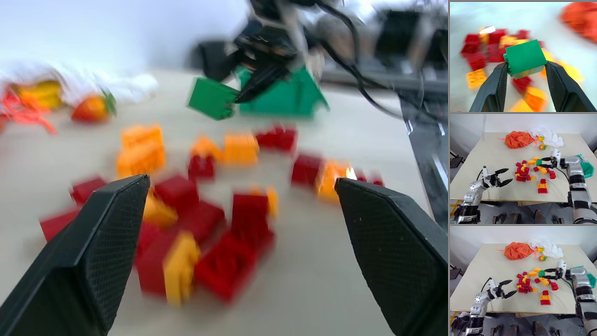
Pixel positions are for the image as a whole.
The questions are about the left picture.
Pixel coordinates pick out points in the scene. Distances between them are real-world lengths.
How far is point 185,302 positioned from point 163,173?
0.611ft

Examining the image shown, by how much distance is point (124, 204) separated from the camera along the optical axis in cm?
7.8

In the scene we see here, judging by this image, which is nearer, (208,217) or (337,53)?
(208,217)

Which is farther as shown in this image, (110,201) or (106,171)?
(106,171)

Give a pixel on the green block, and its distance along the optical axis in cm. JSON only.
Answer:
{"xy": [212, 97], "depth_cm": 33.6}

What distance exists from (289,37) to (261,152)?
15.6cm

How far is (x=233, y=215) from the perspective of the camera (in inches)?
9.45

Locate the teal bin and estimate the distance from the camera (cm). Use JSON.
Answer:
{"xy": [294, 94], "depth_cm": 54.3}

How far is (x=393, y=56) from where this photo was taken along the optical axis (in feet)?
1.038

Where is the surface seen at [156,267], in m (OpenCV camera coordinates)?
(-0.042, 0.061, 0.171)

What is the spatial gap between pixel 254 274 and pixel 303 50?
25.4 cm

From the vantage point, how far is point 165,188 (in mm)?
251

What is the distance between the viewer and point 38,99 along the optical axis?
1.668 ft

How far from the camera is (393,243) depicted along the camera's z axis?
0.230 ft

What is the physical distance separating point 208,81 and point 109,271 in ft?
0.961

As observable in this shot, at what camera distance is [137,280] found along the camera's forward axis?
198 mm

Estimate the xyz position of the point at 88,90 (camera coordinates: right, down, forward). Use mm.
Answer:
(-267, -156, 540)

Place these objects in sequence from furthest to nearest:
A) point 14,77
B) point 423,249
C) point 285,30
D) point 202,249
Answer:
point 14,77 → point 285,30 → point 202,249 → point 423,249

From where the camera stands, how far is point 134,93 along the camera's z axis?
2.032 feet
